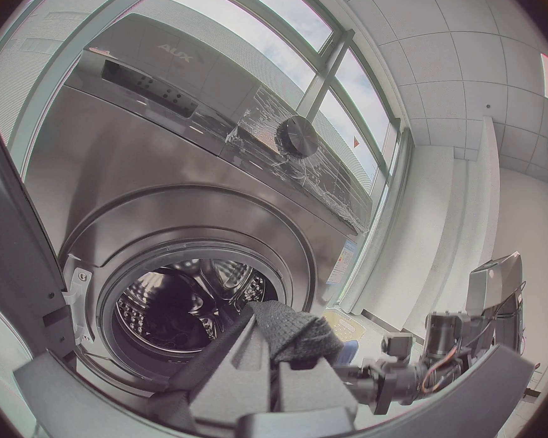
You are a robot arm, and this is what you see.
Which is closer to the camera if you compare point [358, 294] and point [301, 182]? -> point [301, 182]
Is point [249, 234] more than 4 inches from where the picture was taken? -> Yes.
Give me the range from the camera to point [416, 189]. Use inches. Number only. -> 75.5
